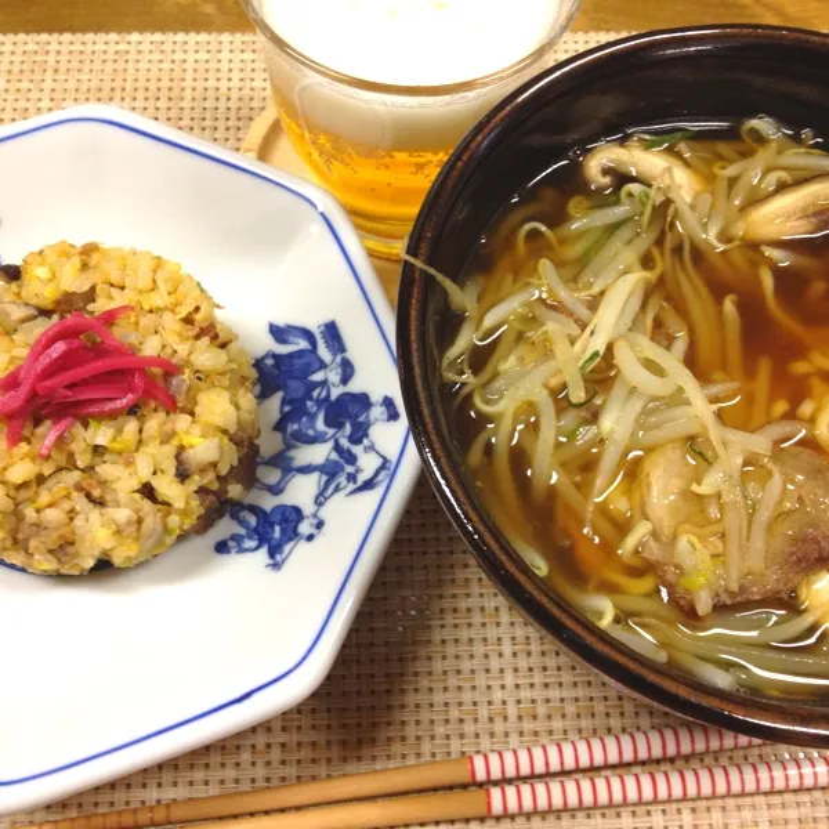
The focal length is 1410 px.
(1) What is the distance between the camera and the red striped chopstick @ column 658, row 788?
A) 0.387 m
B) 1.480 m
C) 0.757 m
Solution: A
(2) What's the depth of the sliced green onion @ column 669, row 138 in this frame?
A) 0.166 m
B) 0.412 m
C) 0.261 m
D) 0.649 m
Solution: B
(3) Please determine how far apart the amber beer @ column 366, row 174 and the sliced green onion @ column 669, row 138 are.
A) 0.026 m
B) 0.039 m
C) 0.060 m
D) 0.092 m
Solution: D
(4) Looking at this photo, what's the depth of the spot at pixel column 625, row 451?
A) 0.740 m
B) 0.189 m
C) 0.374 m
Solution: C
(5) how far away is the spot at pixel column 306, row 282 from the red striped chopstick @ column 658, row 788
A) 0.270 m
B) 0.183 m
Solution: B
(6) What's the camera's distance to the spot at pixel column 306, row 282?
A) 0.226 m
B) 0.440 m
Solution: B
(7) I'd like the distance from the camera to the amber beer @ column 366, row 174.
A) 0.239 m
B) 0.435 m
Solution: B
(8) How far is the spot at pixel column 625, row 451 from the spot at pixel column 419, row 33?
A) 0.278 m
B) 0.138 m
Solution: B
